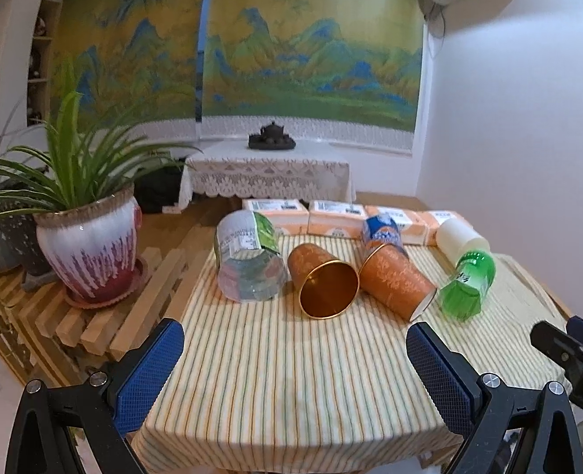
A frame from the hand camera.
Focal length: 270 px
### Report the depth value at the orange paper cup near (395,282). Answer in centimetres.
It's about 29.6 cm away.

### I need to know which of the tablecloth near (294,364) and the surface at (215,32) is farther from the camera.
That would be the surface at (215,32).

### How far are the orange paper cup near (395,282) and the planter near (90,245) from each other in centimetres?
Somewhere around 36.1 cm.

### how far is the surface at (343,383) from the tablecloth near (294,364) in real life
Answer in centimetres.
5.1 cm

